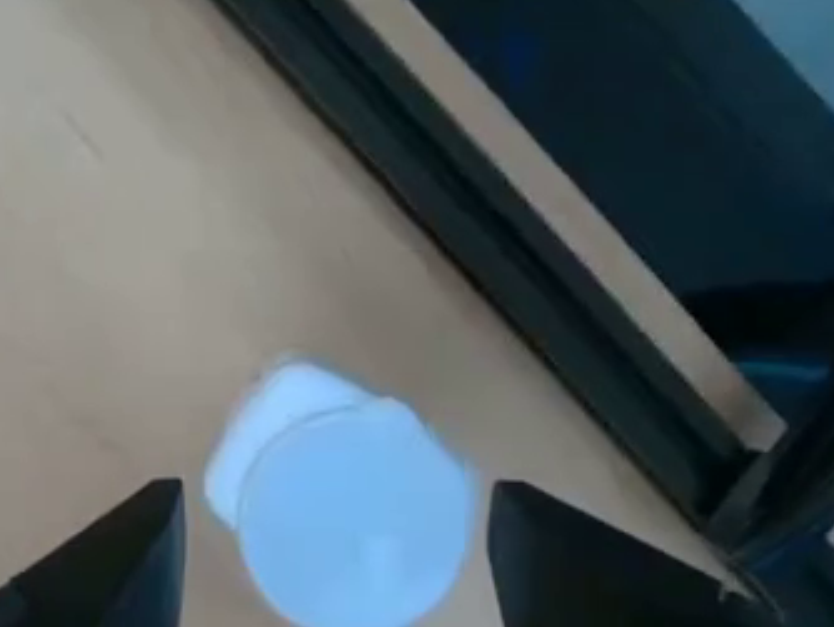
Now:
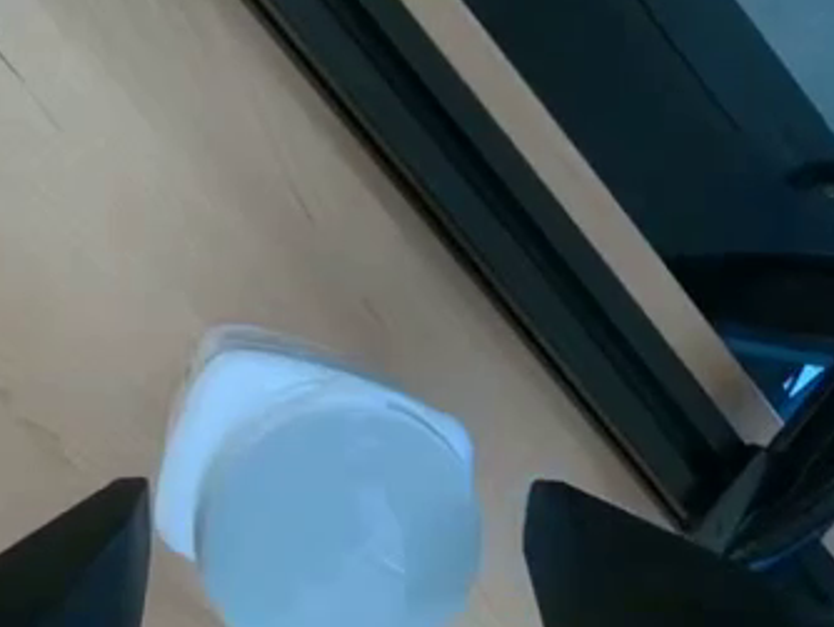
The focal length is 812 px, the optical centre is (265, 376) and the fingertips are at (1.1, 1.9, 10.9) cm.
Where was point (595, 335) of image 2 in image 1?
[603, 356]
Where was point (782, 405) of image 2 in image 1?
[787, 415]
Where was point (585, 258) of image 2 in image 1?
[590, 289]
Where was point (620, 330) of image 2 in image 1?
[626, 353]
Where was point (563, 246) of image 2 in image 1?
[569, 278]
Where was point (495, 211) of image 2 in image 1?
[507, 250]
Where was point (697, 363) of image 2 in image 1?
[701, 380]
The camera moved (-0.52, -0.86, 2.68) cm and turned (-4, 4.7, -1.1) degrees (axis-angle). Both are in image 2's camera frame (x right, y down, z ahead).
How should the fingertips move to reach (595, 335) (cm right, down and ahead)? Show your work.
Same point in image 1: (603, 356)
Lens distortion: small
Corrected for the turn = (603, 356) rotated by (4, -4.7, 1.1) degrees = (529, 306)
Parallax in x = 529 − 595 = -66 px
Pixels from centre = 529 − 265 = 264 px
Depth = (focal length × move right − pixels from centre × move ahead) / parallax = (812 × (-0.52) − 264 × 2.68) / (-66) = (-422.24 − 707.52) / (-66) = -1129.76 / (-66) = 17.1 cm
Right of the camera = (x − centre x) × depth / focal length = (595 − 265) × 17.1 / 812 = 6.9 cm
Down from the camera = (y − centre y) × depth / focal length = (335 − 376) × 17.1 / 812 = -0.9 cm
Offset = (right, down, depth) − fingertips = (6.9, -0.9, 17.1) − (1.1, 1.9, 10.9) = (5.8, -2.8, 6.2) cm
Would closing now pinch that exact spot? no
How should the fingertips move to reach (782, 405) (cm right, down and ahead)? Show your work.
Same point in image 1: (787, 415)
Lens distortion: small
Corrected for the turn = (787, 415) rotated by (4, -4.7, 1.1) degrees = (697, 367)
Parallax in x = 697 − 782 = -85 px
Pixels from centre = 697 − 265 = 432 px
Depth = (focal length × move right − pixels from centre × move ahead) / parallax = (812 × (-0.52) − 432 × 2.68) / (-85) = (-422.24 − 1157.76) / (-85) = -1580 / (-85) = 18.6 cm
Right of the camera ≈ 12.0 cm
Down from the camera ≈ 0.7 cm
Offset = (right, down, depth) − fingertips = (12.0, 0.7, 18.6) − (1.1, 1.9, 10.9) = (10.9, -1.2, 7.7) cm
Would closing now pinch that exact spot? no
